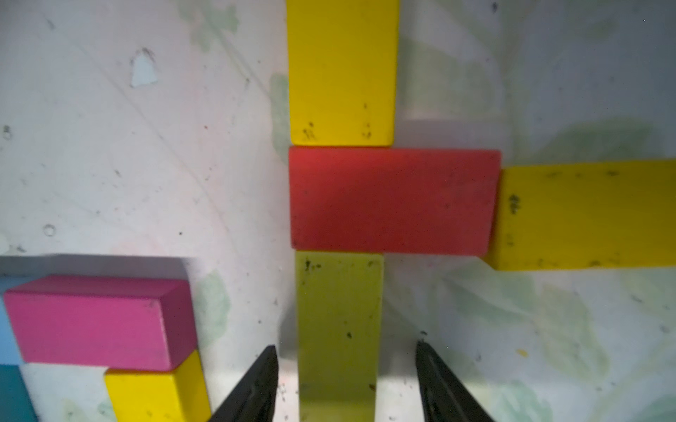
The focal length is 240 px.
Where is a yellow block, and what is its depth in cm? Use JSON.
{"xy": [338, 320], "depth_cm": 7.9}
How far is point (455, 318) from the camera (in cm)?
9.1
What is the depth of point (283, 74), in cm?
7.8
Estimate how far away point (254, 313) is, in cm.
9.8
